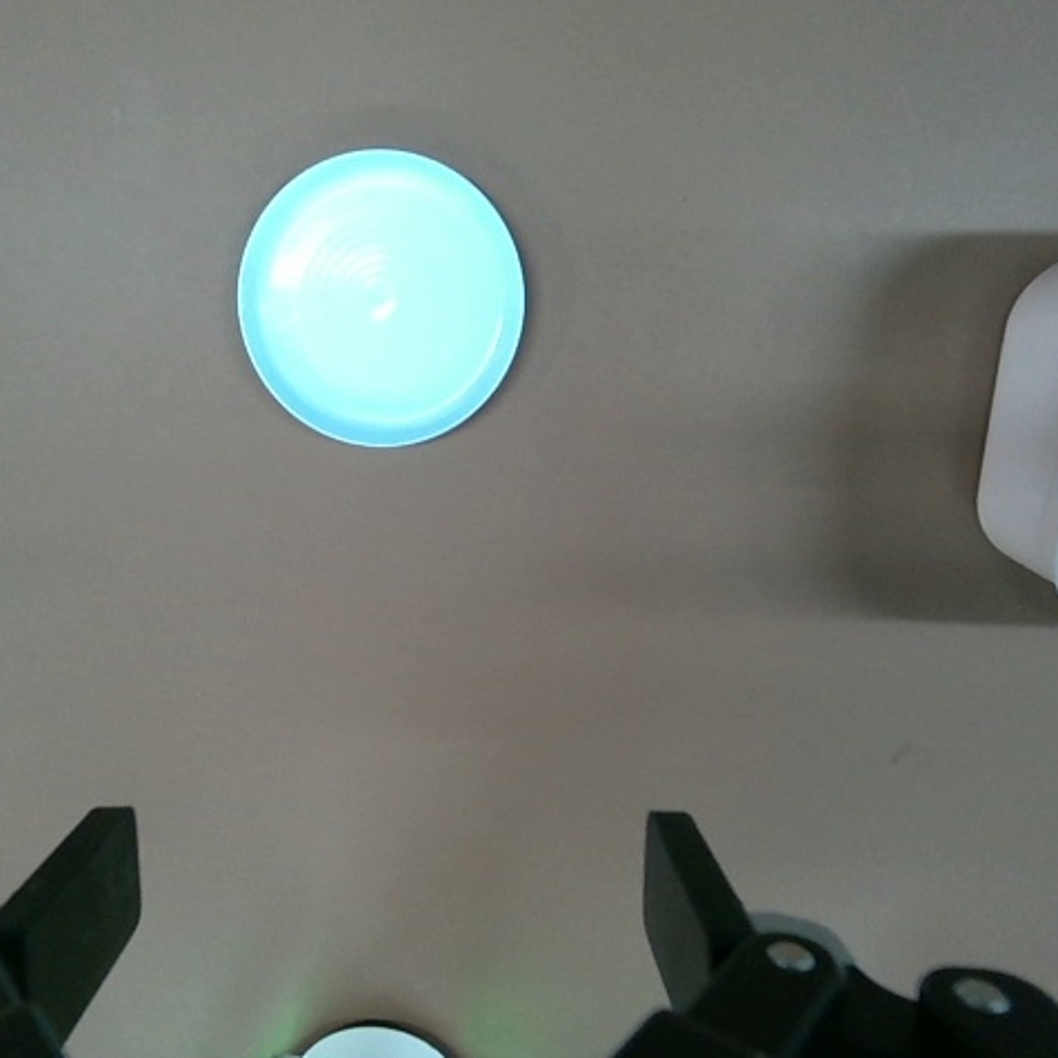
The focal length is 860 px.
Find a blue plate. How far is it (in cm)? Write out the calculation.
Position in the image: (381, 267)
Opposite edges: (381, 150), (381, 445)
Size in the image = 445 - 150 = 295 px
Real size ≈ 18.5 cm
Distance from the camera = focal length * real size / size in the image = 860 * 18.5 / 295 = 53.9 cm
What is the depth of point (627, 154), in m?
0.539
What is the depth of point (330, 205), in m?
0.545
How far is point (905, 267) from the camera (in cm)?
54.6
